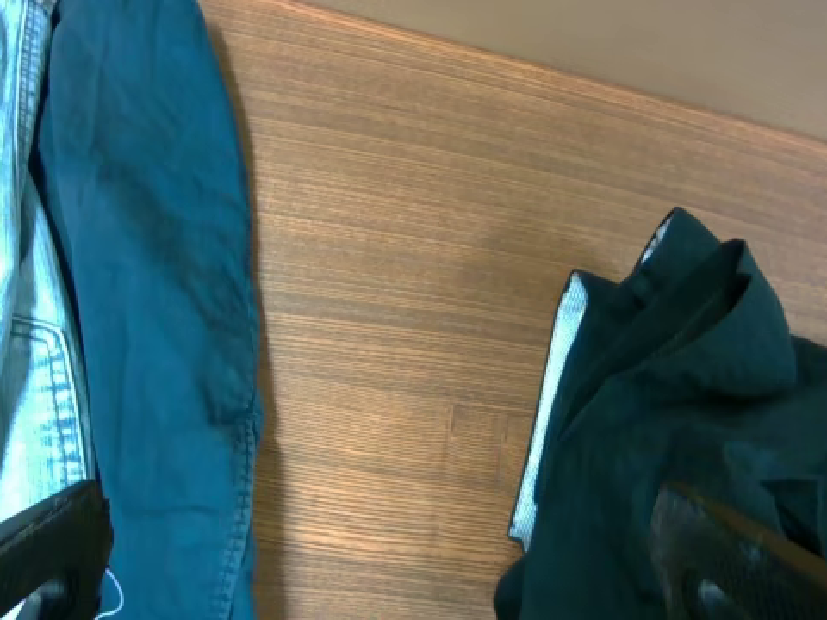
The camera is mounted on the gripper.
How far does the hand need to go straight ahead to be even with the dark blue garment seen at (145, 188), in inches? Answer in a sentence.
The along-axis distance from the fingertips to the dark blue garment seen at (145, 188) works out to 9.9 inches.
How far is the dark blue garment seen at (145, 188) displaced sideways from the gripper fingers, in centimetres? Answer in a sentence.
Measured sideways from the fingers, the position of the dark blue garment seen at (145, 188) is 13.9 centimetres to the left.
